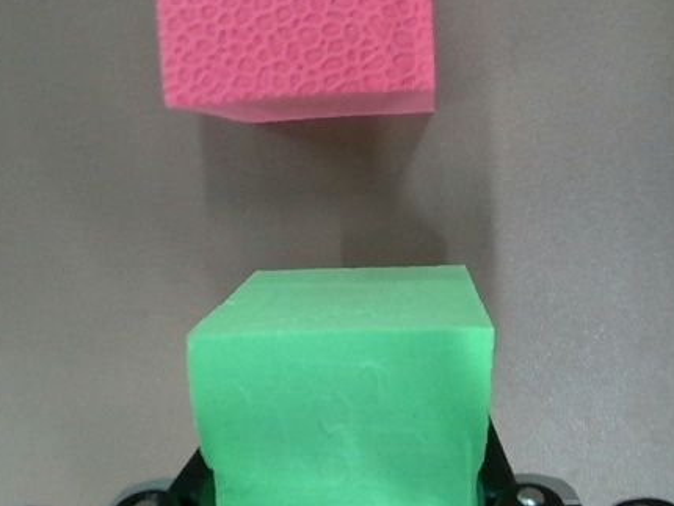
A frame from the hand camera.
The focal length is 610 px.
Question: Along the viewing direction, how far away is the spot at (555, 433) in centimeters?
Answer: 19.7

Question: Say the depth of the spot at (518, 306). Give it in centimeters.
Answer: 19.2

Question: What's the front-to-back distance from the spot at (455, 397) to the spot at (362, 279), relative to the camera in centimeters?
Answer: 5.2

